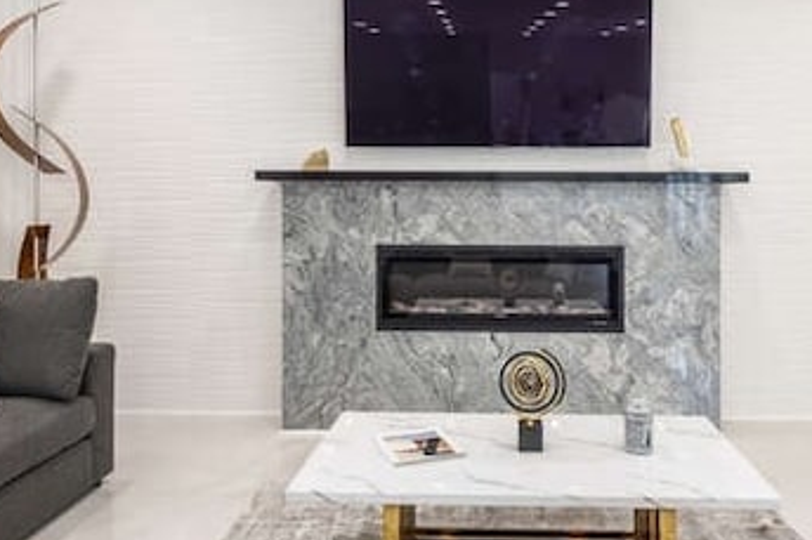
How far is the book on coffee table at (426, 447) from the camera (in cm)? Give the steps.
Edge pixels: (381, 450), (453, 441)
Real size: about 23.4 cm
Apparent size = sqrt((453 - 381)^2 + (450 - 441)^2) = 73 px
Focal length: about 960 px
Distance = focal length * real size / apparent size = 960 * 23.4 / 73 = 307.7 cm
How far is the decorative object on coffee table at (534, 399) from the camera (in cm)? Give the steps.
Edge pixels: (532, 350), (532, 452)
Real size: about 32.6 cm
Apparent size = 452 - 350 = 102 px
Distance = focal length * real size / apparent size = 960 * 32.6 / 102 = 306.8 cm
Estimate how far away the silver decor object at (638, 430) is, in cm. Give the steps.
Edge pixels: (638, 399), (638, 455)
Real size: about 17.8 cm
Apparent size = 455 - 399 = 56 px
Distance = focal length * real size / apparent size = 960 * 17.8 / 56 = 305.1 cm
